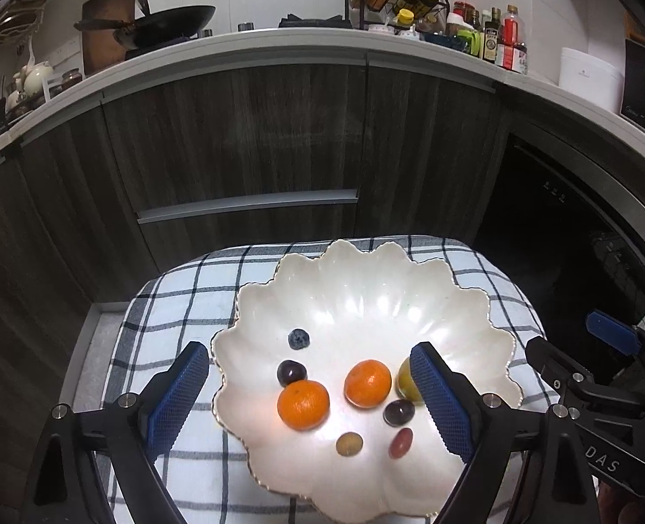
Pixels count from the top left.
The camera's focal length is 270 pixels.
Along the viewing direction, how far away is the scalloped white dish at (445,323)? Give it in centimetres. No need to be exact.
That's 29 centimetres.

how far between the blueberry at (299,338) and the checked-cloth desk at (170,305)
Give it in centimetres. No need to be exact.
Around 18 centimetres, point to point.

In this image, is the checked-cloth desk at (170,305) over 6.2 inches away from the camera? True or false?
True.

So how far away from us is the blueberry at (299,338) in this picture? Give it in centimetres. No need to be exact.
27 centimetres or so.

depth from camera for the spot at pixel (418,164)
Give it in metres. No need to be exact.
It's about 0.63 metres away.

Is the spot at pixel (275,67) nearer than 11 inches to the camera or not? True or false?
False.

